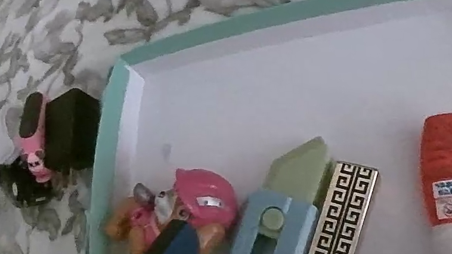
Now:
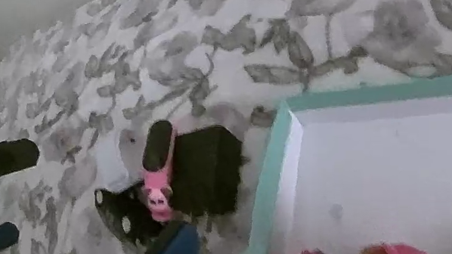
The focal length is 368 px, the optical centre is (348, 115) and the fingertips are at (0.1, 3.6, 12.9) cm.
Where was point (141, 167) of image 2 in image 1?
[19, 135]
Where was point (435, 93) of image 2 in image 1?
[246, 29]
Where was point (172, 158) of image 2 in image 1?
[43, 123]
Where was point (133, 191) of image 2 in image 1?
[21, 160]
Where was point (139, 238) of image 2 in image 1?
[26, 200]
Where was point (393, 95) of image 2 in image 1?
[209, 36]
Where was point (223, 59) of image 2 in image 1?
[88, 30]
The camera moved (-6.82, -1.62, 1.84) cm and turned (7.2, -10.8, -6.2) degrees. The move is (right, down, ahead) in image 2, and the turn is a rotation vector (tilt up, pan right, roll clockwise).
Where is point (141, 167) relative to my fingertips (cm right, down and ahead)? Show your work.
In image 1: (19, 135)
Lens distortion: too large to triangulate
Depth by eye: about 23.5 cm
Right of the camera: about -15.0 cm
Down from the camera: about 3.8 cm
From the fingertips = (right, down, depth) - fingertips = (-15.0, 3.8, 23.5) - (0.1, 3.6, 12.9) = (-15.1, 0.2, 10.6) cm
Between the fingers? no
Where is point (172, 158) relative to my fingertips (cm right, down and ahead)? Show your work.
In image 1: (43, 123)
Lens distortion: too large to triangulate
Depth by eye: about 21.7 cm
Right of the camera: about -11.4 cm
Down from the camera: about 2.8 cm
From the fingertips = (right, down, depth) - fingertips = (-11.4, 2.8, 21.7) - (0.1, 3.6, 12.9) = (-11.5, -0.8, 8.8) cm
Between the fingers? no
